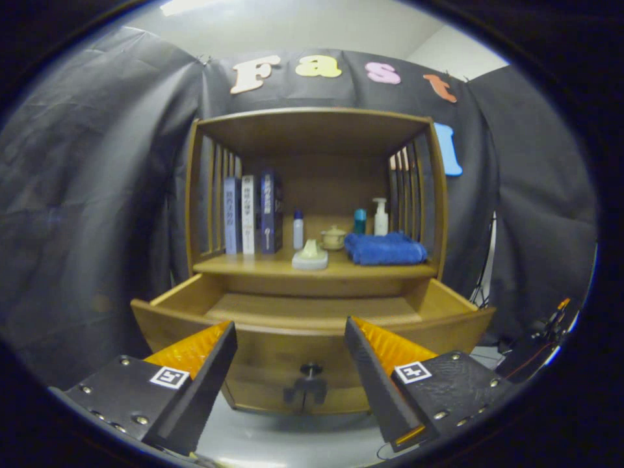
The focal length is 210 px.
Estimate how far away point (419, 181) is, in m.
0.439
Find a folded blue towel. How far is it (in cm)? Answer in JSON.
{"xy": [385, 249], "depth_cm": 43.0}
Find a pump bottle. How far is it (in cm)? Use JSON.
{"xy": [380, 218], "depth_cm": 61.7}
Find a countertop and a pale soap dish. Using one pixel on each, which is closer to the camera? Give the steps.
Countertop: pixel (259, 265), depth ~ 46.9 cm
Pale soap dish: pixel (310, 257), depth ~ 42.6 cm
Depths: 42.6 < 46.9
Closer to the camera: pale soap dish
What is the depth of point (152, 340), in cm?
23.6
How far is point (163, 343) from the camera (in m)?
0.232
